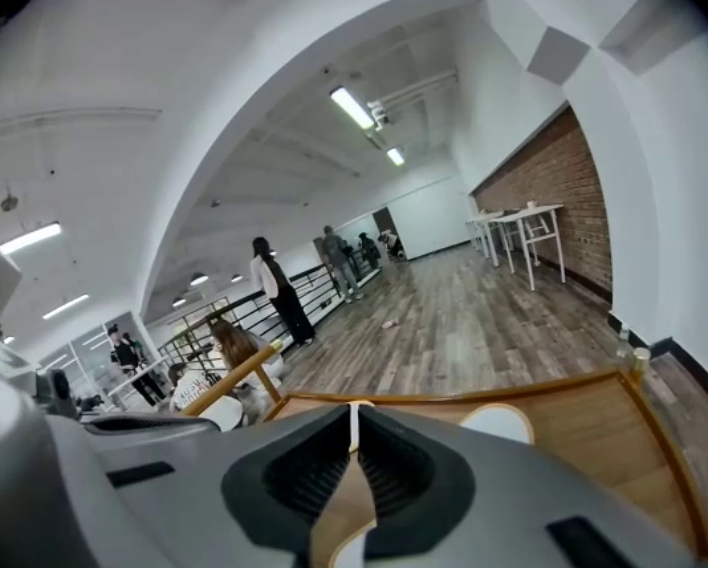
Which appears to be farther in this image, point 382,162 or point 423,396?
point 382,162

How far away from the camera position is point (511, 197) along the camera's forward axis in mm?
2443

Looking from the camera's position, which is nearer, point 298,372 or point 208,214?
point 298,372

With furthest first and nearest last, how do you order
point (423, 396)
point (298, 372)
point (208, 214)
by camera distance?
point (208, 214), point (298, 372), point (423, 396)

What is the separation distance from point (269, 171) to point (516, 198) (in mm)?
4298

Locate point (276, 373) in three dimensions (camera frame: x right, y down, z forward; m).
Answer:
(-0.810, 0.914, 1.872)

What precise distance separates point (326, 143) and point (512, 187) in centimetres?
340.6

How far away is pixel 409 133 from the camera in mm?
3984

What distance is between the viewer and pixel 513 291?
5.903ft

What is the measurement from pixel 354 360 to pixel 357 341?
0.39 meters

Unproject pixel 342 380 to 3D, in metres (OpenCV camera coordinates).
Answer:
(-0.096, 0.812, 1.577)

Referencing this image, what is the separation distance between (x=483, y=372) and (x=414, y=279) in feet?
9.94

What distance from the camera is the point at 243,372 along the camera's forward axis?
0.37 metres

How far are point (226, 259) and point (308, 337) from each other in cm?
388.2

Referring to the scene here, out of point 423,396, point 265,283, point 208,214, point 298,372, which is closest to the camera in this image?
point 423,396

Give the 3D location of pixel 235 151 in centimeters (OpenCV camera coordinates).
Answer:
(-185.9, -215.4, 269.9)

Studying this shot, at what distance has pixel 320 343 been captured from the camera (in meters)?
2.61

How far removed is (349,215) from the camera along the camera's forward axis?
5759 millimetres

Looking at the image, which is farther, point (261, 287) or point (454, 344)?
point (261, 287)

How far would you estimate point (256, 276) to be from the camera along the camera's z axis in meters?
2.63

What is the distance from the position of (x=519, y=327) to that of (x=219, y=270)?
6.15m

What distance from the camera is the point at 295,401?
40.9 cm

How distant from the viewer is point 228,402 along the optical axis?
1.27 metres
